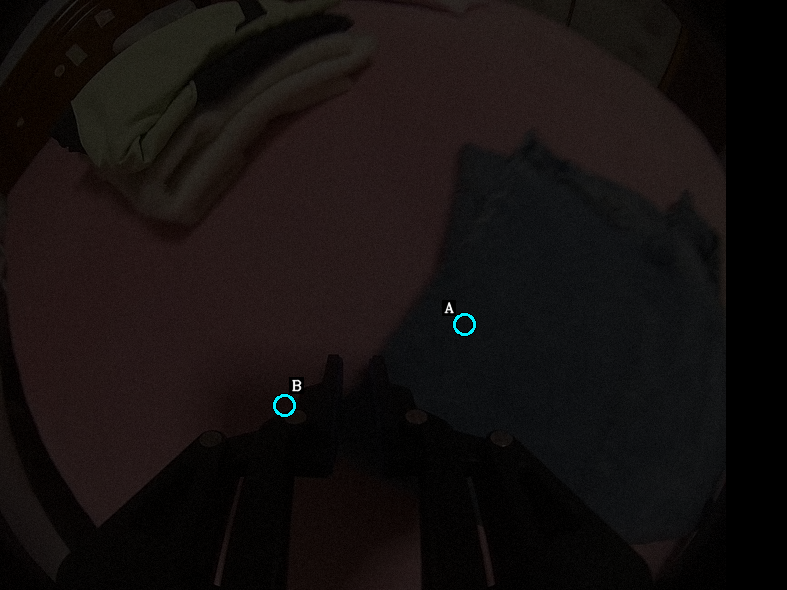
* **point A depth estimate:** 13.1cm
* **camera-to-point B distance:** 13.6cm
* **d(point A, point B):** 10.3cm
